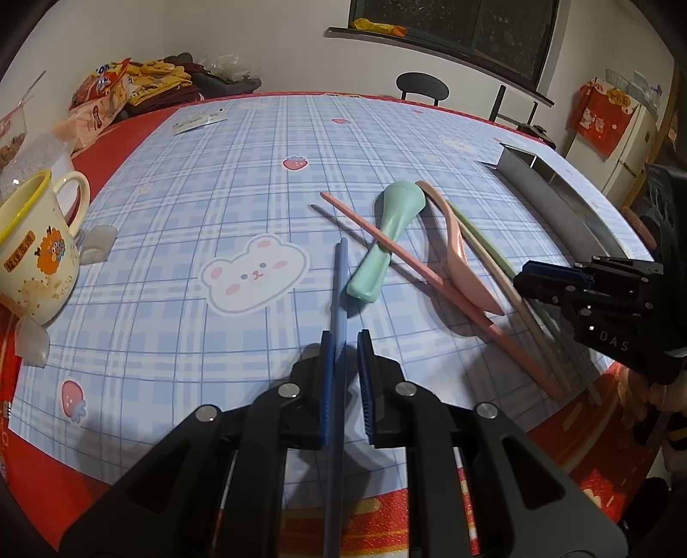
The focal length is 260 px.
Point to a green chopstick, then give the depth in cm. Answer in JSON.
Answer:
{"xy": [485, 247], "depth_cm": 19.2}

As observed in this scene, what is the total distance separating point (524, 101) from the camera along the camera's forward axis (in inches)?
44.60

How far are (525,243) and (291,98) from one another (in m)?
0.474

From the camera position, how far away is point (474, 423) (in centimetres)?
6.1

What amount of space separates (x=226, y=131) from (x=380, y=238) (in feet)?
0.911

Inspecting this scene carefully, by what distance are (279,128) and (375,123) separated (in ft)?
0.487

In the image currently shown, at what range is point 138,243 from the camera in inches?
6.23

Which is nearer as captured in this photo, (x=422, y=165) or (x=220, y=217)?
(x=220, y=217)

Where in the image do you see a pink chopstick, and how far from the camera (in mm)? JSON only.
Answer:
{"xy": [414, 263], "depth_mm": 161}

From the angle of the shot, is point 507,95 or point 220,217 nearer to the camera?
point 220,217

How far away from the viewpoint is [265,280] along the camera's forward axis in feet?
0.500

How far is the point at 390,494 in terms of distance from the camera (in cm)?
8.6

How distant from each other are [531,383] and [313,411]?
140mm

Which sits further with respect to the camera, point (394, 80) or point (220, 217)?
point (394, 80)

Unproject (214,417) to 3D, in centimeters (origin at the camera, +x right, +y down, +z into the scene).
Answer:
(-3.7, 4.1, 6.1)

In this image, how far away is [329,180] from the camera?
0.754 feet

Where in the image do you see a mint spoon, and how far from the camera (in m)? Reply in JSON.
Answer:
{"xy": [402, 207], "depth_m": 0.191}

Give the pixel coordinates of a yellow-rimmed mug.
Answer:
(30, 262)

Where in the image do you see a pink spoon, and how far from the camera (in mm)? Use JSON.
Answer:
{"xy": [462, 262], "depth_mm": 149}

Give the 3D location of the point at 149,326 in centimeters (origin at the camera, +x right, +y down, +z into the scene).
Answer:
(-11.3, 2.9, 12.1)

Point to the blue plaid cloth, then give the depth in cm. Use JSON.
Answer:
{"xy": [258, 163], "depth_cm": 24.0}

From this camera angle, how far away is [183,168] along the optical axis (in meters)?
0.228

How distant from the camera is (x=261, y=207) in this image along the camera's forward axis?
195 millimetres
